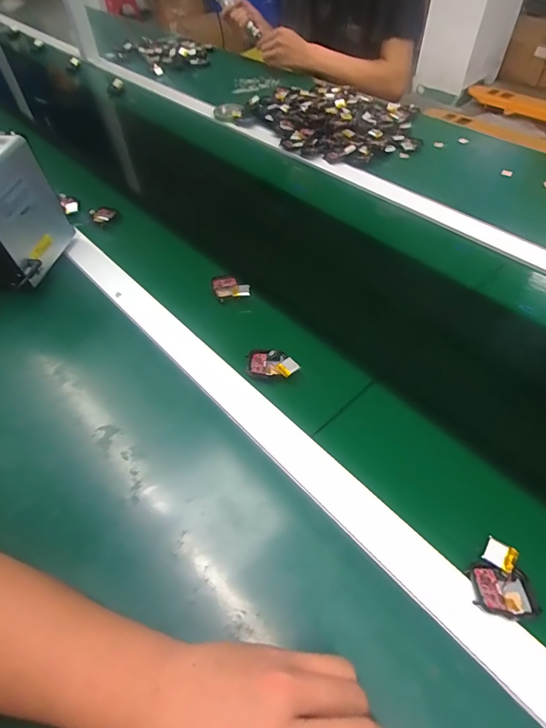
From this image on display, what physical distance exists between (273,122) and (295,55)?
0.29 m

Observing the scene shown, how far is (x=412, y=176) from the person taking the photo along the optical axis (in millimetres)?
708

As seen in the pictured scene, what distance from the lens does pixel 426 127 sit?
2.652 ft

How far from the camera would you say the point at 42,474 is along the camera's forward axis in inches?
14.83

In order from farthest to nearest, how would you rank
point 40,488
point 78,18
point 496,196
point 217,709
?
point 78,18
point 496,196
point 40,488
point 217,709

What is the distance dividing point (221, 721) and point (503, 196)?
77.4cm

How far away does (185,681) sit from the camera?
0.24 metres

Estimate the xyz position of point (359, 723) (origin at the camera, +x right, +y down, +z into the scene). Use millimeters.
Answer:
(44, 182, 204)

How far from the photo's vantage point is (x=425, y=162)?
0.73m

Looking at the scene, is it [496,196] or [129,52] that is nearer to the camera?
[496,196]

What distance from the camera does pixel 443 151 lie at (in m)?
0.76

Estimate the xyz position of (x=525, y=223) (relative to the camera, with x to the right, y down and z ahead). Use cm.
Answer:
(39.2, -21.8, 62.6)

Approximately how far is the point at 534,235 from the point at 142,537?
666 millimetres

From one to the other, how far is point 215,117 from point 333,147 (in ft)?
0.96

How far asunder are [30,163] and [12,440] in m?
0.33

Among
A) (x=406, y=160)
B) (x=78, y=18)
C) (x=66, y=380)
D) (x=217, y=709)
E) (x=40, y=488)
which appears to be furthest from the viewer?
(x=78, y=18)

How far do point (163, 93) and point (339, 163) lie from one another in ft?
1.52

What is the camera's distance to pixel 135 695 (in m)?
0.23

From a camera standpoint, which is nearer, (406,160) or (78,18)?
(406,160)

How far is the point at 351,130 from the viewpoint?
0.75 metres

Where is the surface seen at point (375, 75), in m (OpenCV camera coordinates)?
(0.248, -0.697, 0.972)

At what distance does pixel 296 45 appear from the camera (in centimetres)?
94.6

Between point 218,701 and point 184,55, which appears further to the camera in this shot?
point 184,55
